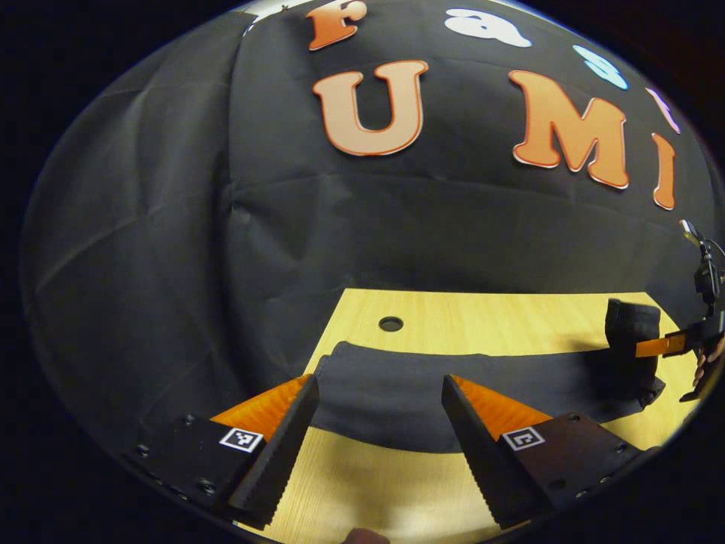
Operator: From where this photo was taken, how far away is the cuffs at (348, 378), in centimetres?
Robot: The camera is 38.0 centimetres from the cuffs at (348, 378).
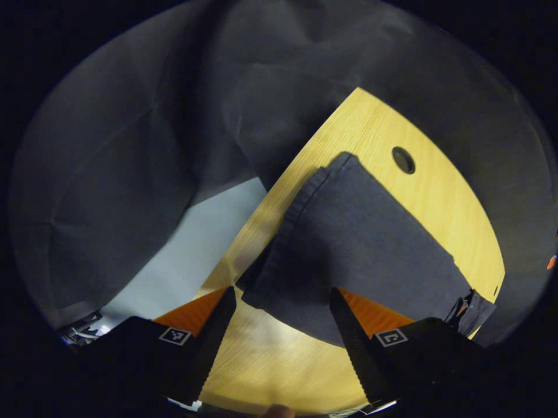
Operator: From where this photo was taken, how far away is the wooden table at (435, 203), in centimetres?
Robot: The camera is 24.0 centimetres from the wooden table at (435, 203).
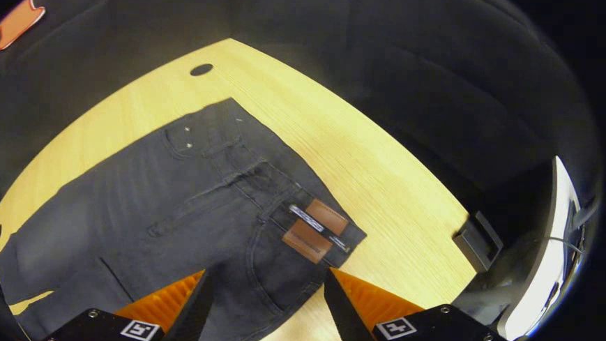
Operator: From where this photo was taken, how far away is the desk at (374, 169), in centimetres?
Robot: The camera is 28.0 centimetres from the desk at (374, 169).
